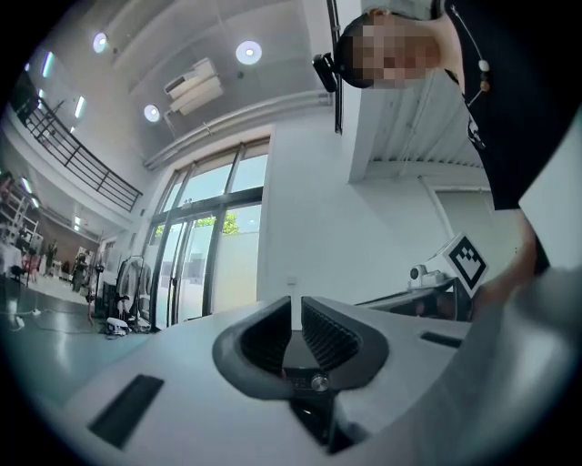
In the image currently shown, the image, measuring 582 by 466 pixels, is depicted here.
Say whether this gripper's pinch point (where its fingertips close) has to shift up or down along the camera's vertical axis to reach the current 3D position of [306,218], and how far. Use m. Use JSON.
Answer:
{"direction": "up", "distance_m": 0.197}

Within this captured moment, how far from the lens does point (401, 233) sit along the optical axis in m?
1.307

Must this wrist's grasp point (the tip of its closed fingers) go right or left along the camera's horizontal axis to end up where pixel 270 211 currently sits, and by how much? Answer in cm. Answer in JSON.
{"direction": "left", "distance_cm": 29.4}

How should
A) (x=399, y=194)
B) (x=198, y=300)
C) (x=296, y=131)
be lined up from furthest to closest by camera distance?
1. (x=296, y=131)
2. (x=198, y=300)
3. (x=399, y=194)

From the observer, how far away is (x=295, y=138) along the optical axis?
7.526 ft

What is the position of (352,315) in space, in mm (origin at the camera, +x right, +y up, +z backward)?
(34, -48, -67)

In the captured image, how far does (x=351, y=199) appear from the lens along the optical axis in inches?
62.17

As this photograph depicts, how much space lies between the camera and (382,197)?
1.510m

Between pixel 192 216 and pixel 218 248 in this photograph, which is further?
pixel 192 216

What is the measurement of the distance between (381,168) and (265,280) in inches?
79.33

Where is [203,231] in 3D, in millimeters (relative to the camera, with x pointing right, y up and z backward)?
(-1666, -10, -2297)

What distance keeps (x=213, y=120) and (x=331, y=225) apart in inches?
152.23

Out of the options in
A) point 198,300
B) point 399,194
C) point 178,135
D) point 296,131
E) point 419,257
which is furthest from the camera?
point 178,135

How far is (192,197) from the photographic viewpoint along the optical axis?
2.848 metres

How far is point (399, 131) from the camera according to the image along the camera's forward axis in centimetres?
115.4

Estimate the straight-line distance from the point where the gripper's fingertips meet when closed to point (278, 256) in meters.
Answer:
1.409

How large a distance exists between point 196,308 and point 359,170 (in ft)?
9.968

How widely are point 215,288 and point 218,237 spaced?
84.7 cm

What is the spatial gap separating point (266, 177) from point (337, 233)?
4.379ft

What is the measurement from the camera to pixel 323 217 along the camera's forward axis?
156.2 cm

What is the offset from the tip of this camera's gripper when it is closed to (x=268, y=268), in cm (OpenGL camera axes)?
(-27.2, -35.1, -135.2)

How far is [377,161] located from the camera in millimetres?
1618

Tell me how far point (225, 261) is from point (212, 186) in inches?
75.42

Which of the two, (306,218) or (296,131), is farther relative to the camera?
(296,131)

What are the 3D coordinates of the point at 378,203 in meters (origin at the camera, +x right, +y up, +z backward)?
(1.037, 0.335, -1.491)

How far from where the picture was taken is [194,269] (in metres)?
2.008

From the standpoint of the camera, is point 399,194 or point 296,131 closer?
point 399,194
